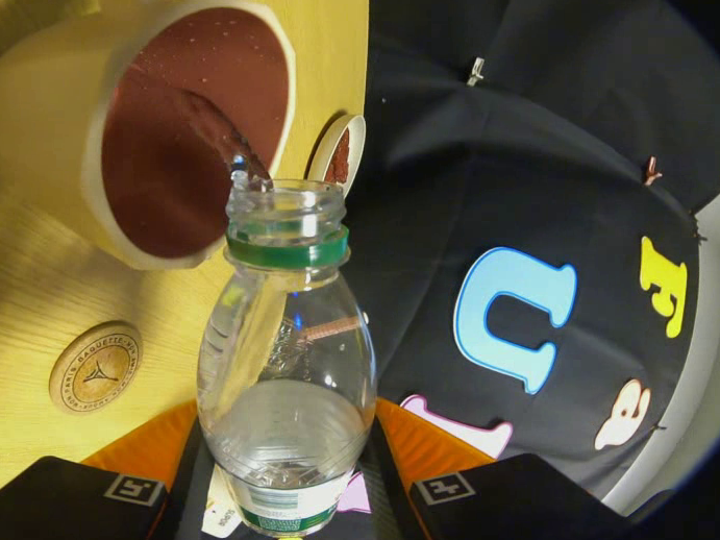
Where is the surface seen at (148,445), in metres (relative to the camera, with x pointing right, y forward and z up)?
(-0.066, 0.083, -0.069)

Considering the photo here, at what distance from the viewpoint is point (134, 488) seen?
0.180 feet

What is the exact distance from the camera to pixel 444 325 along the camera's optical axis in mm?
634

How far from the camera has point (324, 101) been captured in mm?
430

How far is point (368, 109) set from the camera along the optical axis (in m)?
0.789

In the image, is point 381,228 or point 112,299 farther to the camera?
point 381,228

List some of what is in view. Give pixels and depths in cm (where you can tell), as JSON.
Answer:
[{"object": "bottle", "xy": [287, 361], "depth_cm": 8.8}, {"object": "coaster", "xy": [95, 368]}, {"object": "cup", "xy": [135, 131]}]

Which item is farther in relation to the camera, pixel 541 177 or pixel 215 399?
pixel 541 177

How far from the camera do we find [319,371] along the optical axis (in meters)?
0.091

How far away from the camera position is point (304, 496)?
0.326 feet

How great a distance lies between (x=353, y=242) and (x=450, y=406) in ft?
1.356

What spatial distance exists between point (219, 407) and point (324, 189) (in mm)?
79

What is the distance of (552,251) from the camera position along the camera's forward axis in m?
0.699

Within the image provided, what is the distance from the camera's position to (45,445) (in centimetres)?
14.0

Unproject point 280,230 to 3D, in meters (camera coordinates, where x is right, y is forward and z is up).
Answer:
(-0.019, 0.081, 0.011)

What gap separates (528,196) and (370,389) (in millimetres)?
795

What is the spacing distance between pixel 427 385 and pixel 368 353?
1.822 ft

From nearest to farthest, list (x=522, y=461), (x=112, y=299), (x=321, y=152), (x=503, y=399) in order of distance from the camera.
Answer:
(x=522, y=461) < (x=112, y=299) < (x=321, y=152) < (x=503, y=399)
